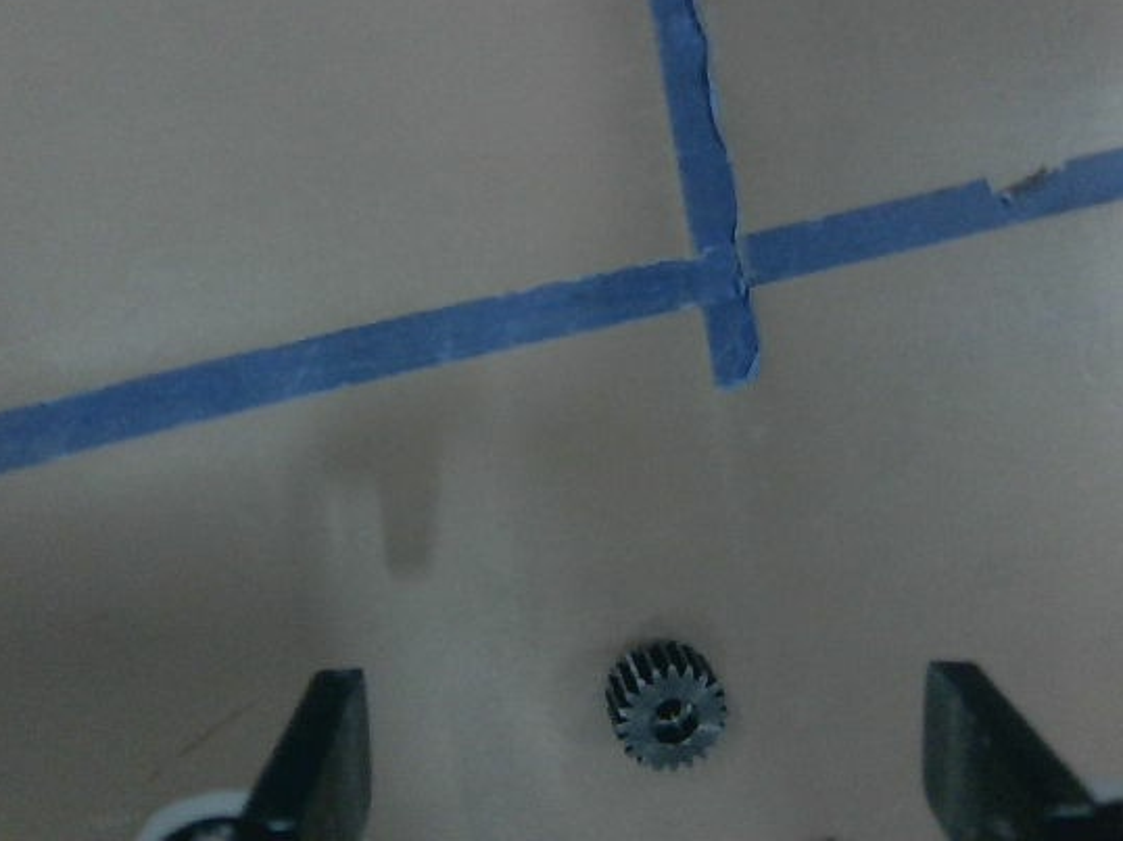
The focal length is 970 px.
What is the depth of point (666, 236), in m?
0.176
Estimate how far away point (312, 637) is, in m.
0.177
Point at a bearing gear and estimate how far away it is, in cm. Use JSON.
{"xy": [664, 693], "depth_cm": 18.3}
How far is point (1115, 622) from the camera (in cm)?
20.7
